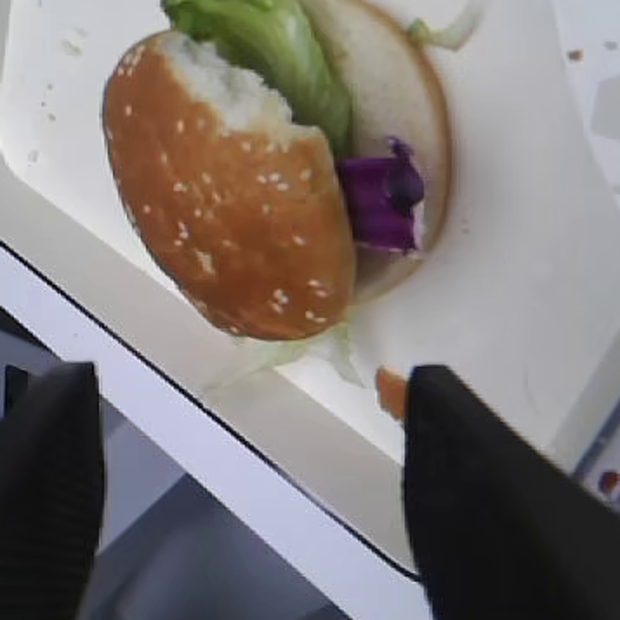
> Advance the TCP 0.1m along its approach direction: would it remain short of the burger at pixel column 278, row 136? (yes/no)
no
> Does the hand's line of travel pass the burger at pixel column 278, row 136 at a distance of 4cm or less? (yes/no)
yes
